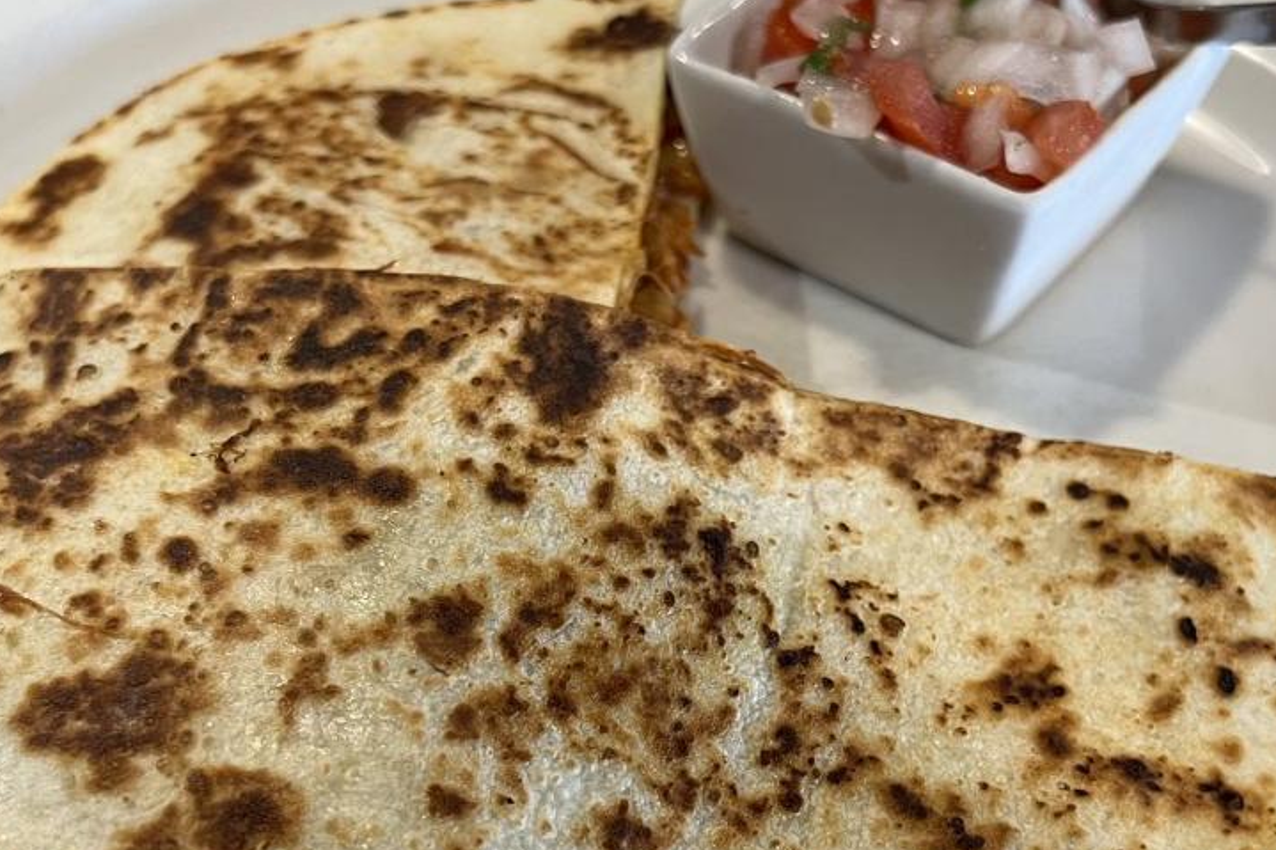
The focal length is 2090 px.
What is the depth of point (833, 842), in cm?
24.2
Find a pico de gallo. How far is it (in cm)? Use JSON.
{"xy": [959, 50], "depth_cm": 30.5}
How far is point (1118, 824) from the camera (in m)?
0.242
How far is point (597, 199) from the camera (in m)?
0.311
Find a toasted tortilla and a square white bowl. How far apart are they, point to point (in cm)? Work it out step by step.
Toasted tortilla: pixel (588, 749), depth: about 24.4 cm
Square white bowl: pixel (893, 183), depth: about 30.2 cm
Offset in the image plane: about 8.8 cm
Depth offset = 30.2 - 24.4 = 5.8 cm
Total distance = sqrt(offset in the image plane^2 + depth offset^2) = sqrt(8.8^2 + 5.8^2) = 10.5 cm
